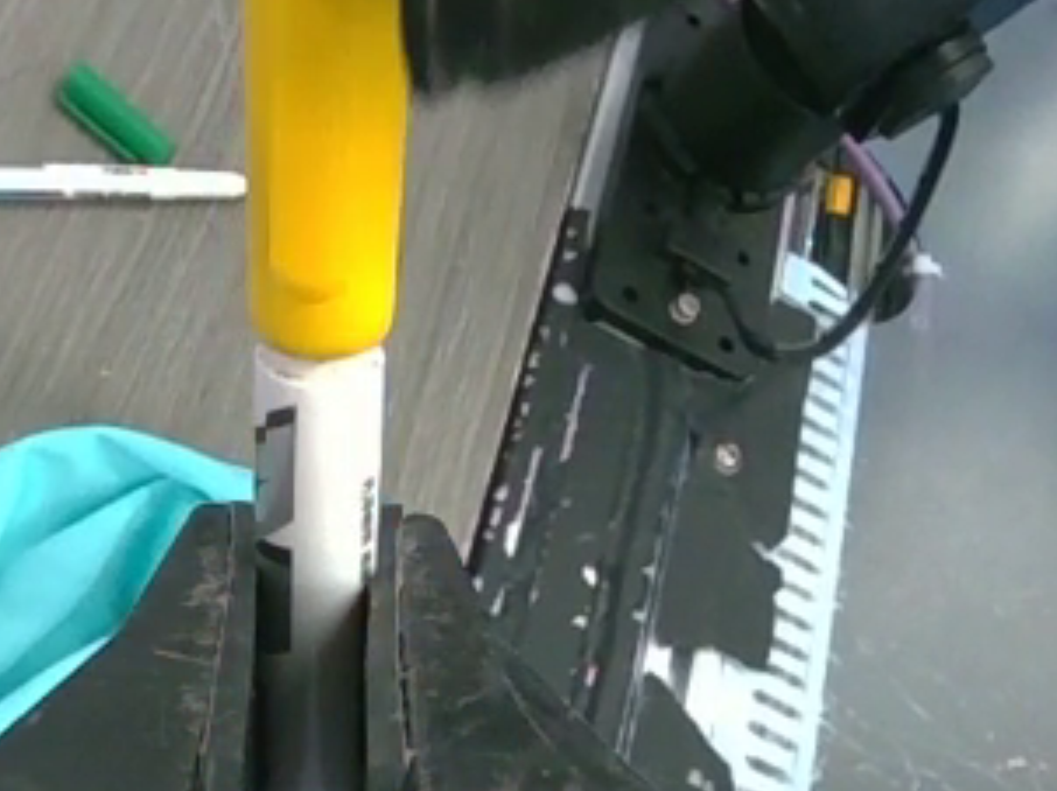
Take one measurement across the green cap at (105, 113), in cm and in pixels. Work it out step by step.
True span ≈ 3.9 cm
Opposite edges: (66, 78), (159, 163)
Span in pixels = √((159 − 66)² + (163 − 78)²) = 126 px
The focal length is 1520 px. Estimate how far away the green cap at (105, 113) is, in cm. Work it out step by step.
Distance from the camera = focal length × true span ÷ span in pixels = 1520 × 3.9 ÷ 126 = 47.0 cm
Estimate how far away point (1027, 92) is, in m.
0.68
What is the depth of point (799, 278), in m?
0.57
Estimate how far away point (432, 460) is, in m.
0.48
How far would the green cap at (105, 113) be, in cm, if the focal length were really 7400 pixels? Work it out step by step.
Distance from the camera = focal length × true span ÷ span in pixels = 7400 × 3.9 ÷ 126 = 229.0 cm
